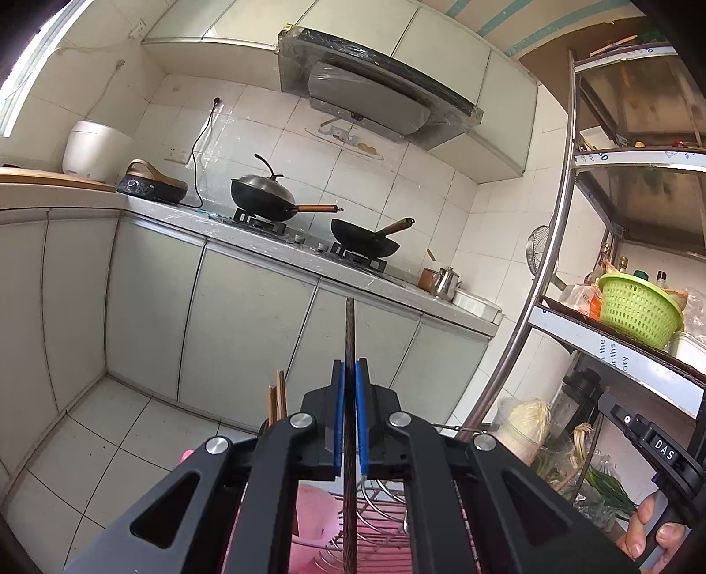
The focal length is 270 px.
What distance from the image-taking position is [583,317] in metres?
0.36

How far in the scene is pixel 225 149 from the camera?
1.16m

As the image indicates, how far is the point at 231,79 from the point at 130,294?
1239 mm

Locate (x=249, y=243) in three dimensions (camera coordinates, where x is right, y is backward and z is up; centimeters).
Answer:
(-31.1, -78.5, 17.1)

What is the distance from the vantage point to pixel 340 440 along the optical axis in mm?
76

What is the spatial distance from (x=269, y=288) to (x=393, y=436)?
818 mm

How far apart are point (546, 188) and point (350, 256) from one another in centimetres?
97.2

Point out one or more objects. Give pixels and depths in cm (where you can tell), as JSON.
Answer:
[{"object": "steel shelf rack", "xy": [550, 249], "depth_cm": 47.2}, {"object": "dark chopstick", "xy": [350, 327]}, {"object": "open wok", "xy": [366, 241], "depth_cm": 105.3}, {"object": "green basket", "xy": [640, 309]}, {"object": "lidded wok", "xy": [265, 194], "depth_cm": 94.4}]

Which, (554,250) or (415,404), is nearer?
(554,250)

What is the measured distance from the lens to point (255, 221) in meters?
1.05

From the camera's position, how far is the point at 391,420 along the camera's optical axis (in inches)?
3.06

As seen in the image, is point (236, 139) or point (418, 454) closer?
point (418, 454)

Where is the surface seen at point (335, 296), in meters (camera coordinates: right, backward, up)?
(-0.050, -0.891, 0.008)

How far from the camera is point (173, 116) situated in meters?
1.02

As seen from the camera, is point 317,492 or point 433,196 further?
point 433,196

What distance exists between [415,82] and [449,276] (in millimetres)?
882

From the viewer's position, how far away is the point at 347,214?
137.3 centimetres

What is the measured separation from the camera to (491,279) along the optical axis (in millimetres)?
1180
